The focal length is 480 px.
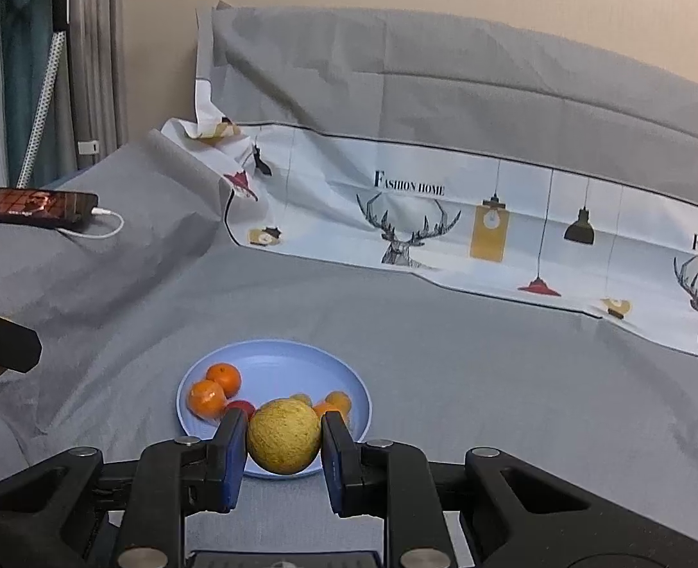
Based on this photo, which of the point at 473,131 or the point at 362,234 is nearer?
the point at 473,131

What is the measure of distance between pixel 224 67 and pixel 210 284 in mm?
433

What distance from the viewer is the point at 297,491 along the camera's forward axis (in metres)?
0.391

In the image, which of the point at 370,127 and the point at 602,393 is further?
the point at 370,127

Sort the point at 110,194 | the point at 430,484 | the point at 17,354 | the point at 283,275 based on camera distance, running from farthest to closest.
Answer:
the point at 283,275 → the point at 110,194 → the point at 17,354 → the point at 430,484

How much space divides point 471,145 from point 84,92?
803mm

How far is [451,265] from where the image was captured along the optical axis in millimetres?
795

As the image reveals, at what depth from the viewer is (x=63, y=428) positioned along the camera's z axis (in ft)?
1.289

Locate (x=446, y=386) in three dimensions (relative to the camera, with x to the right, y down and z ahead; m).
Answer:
(0.115, 0.117, 0.545)

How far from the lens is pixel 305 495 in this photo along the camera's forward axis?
1.271 feet

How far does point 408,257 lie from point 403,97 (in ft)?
0.905

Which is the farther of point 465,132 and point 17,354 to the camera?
point 465,132

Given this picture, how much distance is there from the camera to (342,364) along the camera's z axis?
517mm

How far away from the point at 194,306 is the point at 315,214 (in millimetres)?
327

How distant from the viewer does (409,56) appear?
2.502 ft

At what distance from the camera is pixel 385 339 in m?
0.611

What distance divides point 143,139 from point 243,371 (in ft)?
1.166

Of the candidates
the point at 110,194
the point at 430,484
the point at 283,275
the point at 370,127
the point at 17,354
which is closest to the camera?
the point at 430,484

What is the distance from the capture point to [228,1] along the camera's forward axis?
92.8cm

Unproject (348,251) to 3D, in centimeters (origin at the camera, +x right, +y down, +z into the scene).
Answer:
(-0.1, -5.5, 81.6)

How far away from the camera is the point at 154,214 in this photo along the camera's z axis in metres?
0.582

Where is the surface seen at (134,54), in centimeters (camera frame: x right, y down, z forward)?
(-52.7, -59.6, 104.0)

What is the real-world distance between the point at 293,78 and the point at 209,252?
13.66 inches
